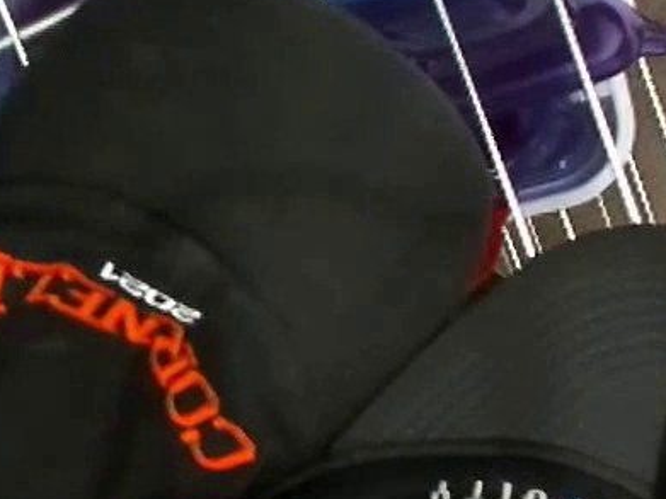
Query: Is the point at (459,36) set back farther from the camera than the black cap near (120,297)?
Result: yes
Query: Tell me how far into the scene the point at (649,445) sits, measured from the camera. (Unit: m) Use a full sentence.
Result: The estimated depth of the point at (649,445) from the camera is 0.362 m.
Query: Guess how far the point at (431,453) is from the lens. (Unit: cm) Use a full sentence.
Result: The distance from the camera to the point at (431,453) is 36.4 cm.
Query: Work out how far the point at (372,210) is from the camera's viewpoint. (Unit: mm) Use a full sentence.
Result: The distance from the camera to the point at (372,210) is 352 mm.
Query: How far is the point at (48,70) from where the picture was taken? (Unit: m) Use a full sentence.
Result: The point at (48,70) lies at roughly 0.367 m from the camera.
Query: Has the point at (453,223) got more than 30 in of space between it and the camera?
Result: no
